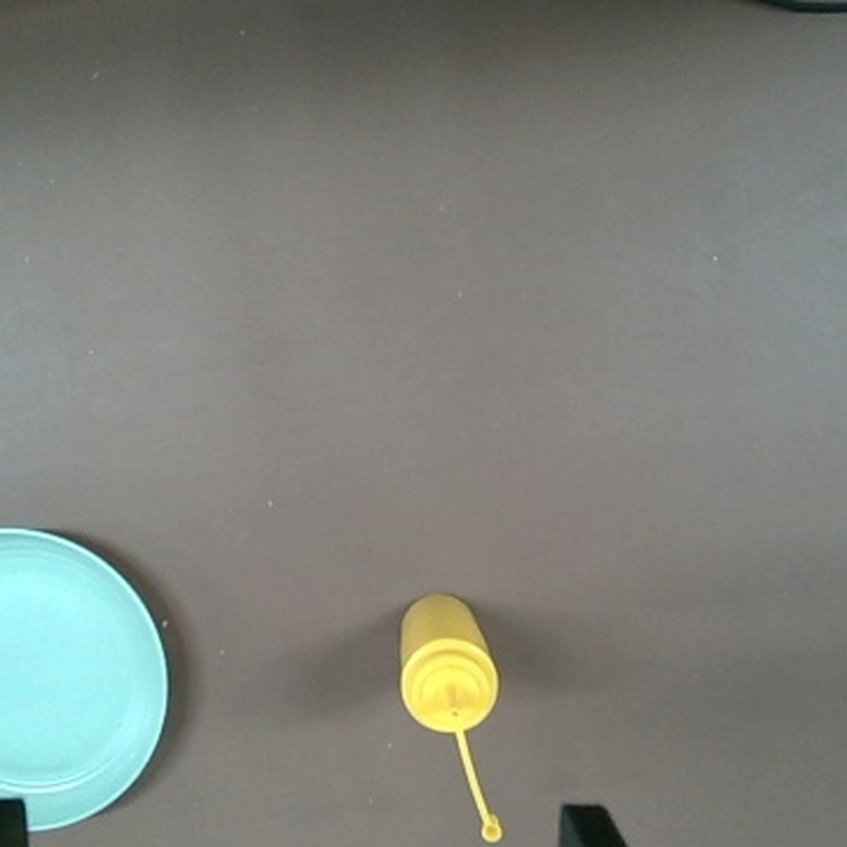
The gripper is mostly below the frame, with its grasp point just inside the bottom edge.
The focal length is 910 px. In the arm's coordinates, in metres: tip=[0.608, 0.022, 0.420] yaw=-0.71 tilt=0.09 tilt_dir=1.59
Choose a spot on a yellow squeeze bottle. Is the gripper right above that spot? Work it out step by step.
Yellow squeeze bottle: pixel (452, 689)
Spot straight below the gripper: (377, 555)
Error right in the image ≈ 0.041 m
Error up in the image ≈ -0.048 m
Image right, in the arm's axes = (cos(yaw), sin(yaw)) = (cos(-0.71), sin(-0.71)) = (0.758, -0.652)
Image up, in the arm's axes = (-sin(yaw), cos(yaw)) = (0.652, 0.758)
Move = error right · image right + error up · image up = 0.041 · (0.758, -0.652) + (-0.048) · (0.652, 0.758) = (0.000, -0.063) m
New position = tip + move = (0.608, 0.022) + (0.000, -0.063) = (0.608, -0.041) m
Length of the move = √(0.000² + (-0.063)²) = 0.063 m
Lined up (within 0.02 m)? 0.063 ≥ 0.02, so no
